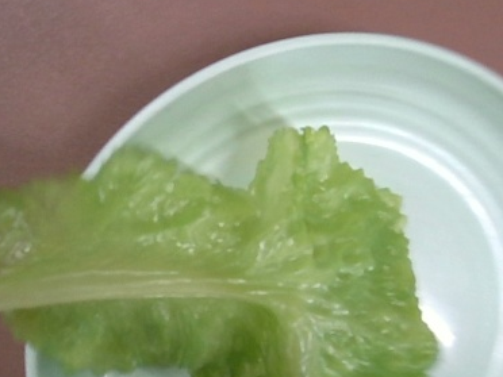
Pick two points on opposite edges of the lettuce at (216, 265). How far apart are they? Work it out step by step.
True size ≈ 14.7 cm
Endpoints: (7, 190), (436, 344)
Size in pixels = sqrt((436 - 7)^2 + (344 - 190)^2) = 456 px
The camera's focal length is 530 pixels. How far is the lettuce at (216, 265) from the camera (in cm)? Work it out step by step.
Distance from the camera = focal length * true size / size in pixels = 530 * 14.7 / 456 = 17.1 cm
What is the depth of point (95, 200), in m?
0.151
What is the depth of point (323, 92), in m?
0.167
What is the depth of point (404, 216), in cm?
18.3
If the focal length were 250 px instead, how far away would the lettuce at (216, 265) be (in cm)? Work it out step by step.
Distance from the camera = focal length * true size / size in pixels = 250 * 14.7 / 456 = 8.1 cm
